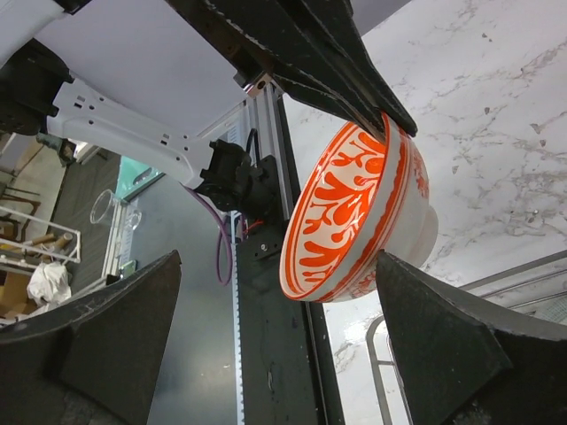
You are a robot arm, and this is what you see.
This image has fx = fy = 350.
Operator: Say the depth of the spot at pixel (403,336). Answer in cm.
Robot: 11.7 cm
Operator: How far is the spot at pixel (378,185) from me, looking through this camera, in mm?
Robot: 146 mm
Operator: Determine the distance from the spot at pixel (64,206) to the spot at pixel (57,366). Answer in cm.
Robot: 466.6 cm
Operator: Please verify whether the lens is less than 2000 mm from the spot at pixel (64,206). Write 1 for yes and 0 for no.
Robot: 0
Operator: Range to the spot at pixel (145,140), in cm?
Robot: 44.2 cm
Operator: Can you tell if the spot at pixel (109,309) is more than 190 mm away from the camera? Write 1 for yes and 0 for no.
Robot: 0
